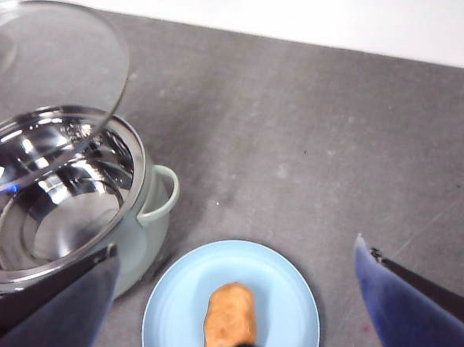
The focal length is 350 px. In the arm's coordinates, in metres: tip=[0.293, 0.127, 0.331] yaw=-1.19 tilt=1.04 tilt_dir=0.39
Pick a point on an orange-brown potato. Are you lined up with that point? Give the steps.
Orange-brown potato: pixel (230, 319)
Where the gripper would land if lowered straight down: below the picture
Offset right in the picture: about -0.013 m
Offset up in the picture: about 0.058 m
Picture right, in the arm's axes = (cos(yaw), sin(yaw)) = (cos(-1.19), sin(-1.19)) = (0.372, -0.928)
Picture up, in the arm's axes = (-sin(yaw), cos(yaw)) = (0.928, 0.372)
Move = offset right * picture right + offset up * picture up = -0.013 * (0.372, -0.928) + 0.058 * (0.928, 0.372) = (0.049, 0.034) m
Goal = tip + move = (0.293, 0.127) + (0.049, 0.034) = (0.342, 0.161) m
Length of the move = sqrt(0.049^2 + 0.034^2) = 0.060 m
Lined up (within 0.02 m)? 0.060 >= 0.02, so no
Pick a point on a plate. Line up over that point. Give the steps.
Plate: pixel (287, 319)
Where the gripper would land if lowered straight down: below the picture
Offset right in the picture: about 0.054 m
Offset up in the picture: about 0.074 m
Picture right, in the arm's axes = (cos(yaw), sin(yaw)) = (cos(-1.19), sin(-1.19)) = (0.372, -0.928)
Picture up, in the arm's axes = (-sin(yaw), cos(yaw)) = (0.928, 0.372)
Move = offset right * picture right + offset up * picture up = 0.054 * (0.372, -0.928) + 0.074 * (0.928, 0.372) = (0.089, -0.023) m
Goal = tip + move = (0.293, 0.127) + (0.089, -0.023) = (0.382, 0.104) m
Length of the move = sqrt(0.089^2 + (-0.023)^2) = 0.092 m
Lined up before moving (within 0.02 m)? 0.092 >= 0.02, so no
